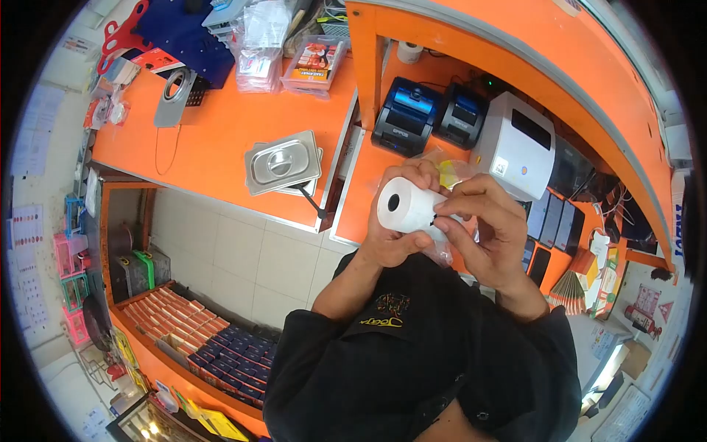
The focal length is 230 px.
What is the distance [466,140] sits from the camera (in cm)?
48.8

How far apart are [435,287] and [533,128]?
0.420 metres

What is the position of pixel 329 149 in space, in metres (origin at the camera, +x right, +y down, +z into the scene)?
(-0.063, -0.200, 0.557)

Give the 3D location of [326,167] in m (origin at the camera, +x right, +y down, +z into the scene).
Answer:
(-0.071, -0.153, 0.563)

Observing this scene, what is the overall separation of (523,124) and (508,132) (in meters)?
0.057

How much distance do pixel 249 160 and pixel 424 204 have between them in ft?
1.439

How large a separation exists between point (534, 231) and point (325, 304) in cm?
62.9

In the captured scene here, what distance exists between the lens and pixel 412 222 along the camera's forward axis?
0.196 m

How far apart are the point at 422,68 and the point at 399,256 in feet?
1.929

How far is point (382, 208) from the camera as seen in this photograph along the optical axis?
221 millimetres

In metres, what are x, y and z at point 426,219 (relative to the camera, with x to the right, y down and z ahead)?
(0.066, -0.007, 0.199)

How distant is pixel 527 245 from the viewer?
1.740ft

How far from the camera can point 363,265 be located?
301 millimetres

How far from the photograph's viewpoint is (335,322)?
0.337m

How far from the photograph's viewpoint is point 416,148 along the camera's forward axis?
0.508 meters

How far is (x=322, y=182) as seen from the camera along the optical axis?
0.561 m

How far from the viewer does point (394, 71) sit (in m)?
0.526
